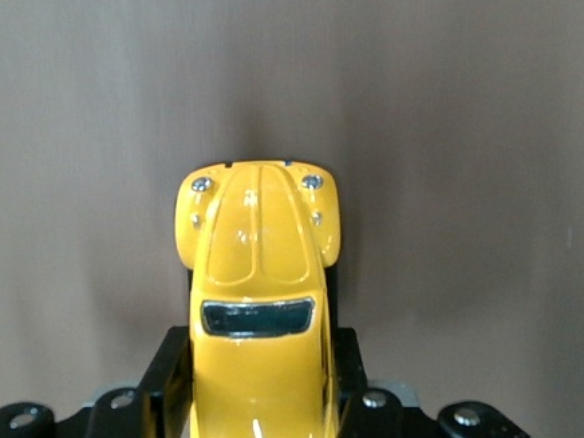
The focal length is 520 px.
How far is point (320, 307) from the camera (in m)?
0.139
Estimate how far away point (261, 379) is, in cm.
13.5
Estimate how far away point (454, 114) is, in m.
0.163
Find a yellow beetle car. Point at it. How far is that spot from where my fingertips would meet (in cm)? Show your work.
Where the fingertips would meet: pixel (260, 354), depth: about 16.4 cm
Yellow beetle car: pixel (257, 223), depth: about 14.1 cm
Forward = object depth - fingertip depth = 14.1 - 16.4 = -2.3 cm
Right of the fingertips: about 0.1 cm
Down from the fingertips: about -4.5 cm
Distance = sqrt(forward^2 + right^2 + down^2) = sqrt((-2.3)^2 + 0.1^2 + (-4.5)^2) = 5.1 cm
